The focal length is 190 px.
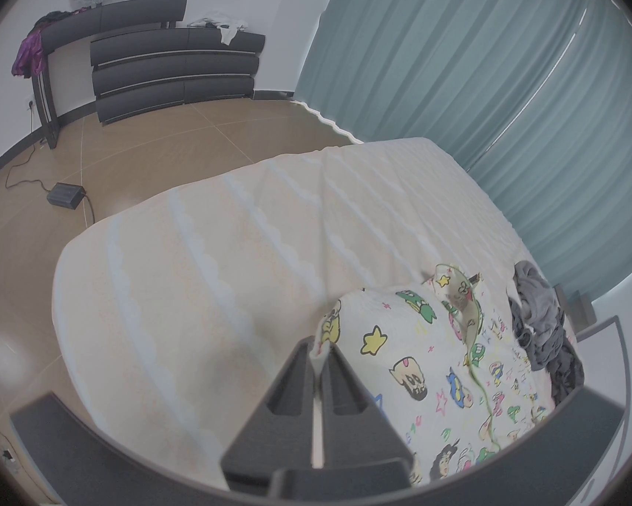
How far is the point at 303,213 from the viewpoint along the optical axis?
0.782 feet

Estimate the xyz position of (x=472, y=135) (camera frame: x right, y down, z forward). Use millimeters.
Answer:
(1036, -756, 893)

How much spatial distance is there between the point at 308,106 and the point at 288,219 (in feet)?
6.396

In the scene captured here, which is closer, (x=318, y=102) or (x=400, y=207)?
(x=400, y=207)

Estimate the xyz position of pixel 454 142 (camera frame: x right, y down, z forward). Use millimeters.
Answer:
(949, -739, 1001)

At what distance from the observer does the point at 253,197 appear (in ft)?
0.739

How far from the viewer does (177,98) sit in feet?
2.874

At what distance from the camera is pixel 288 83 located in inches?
55.48

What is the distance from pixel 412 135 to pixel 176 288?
1.604m

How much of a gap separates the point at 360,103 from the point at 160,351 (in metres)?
1.811

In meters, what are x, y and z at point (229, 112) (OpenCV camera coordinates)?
(-0.631, -1.003, 1.099)

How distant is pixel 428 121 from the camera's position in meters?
1.044

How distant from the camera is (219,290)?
15.5 centimetres

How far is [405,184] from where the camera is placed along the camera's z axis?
0.419 m

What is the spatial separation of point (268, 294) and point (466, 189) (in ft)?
2.929

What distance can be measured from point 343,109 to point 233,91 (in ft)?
3.088

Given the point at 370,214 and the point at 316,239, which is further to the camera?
the point at 370,214

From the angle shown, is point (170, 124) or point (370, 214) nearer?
point (370, 214)

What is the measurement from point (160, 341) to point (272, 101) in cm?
199.8

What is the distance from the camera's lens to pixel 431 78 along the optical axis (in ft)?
2.805

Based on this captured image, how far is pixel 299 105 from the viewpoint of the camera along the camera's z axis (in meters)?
1.592

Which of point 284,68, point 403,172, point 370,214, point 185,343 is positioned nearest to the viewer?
point 185,343

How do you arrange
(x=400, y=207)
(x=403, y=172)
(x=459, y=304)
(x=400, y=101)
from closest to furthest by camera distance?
(x=459, y=304)
(x=400, y=207)
(x=403, y=172)
(x=400, y=101)
